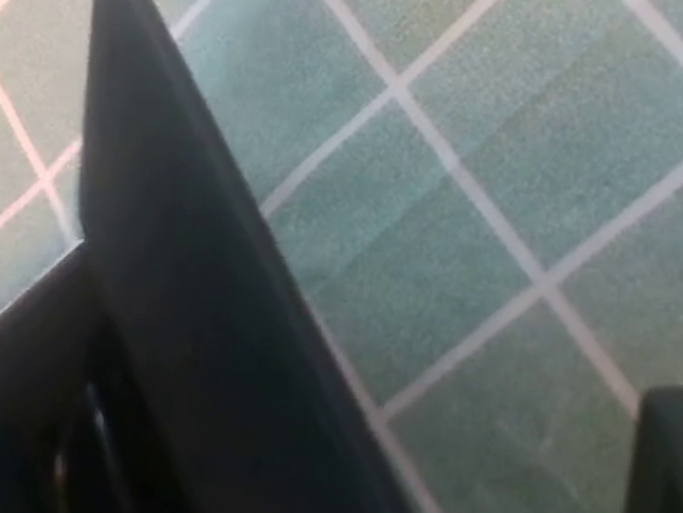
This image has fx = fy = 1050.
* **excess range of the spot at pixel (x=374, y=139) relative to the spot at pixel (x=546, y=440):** 28 mm
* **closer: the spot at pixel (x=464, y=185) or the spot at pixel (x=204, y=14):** the spot at pixel (x=464, y=185)
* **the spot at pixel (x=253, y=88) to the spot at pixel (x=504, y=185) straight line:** 64 mm
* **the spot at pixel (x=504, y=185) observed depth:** 191 mm
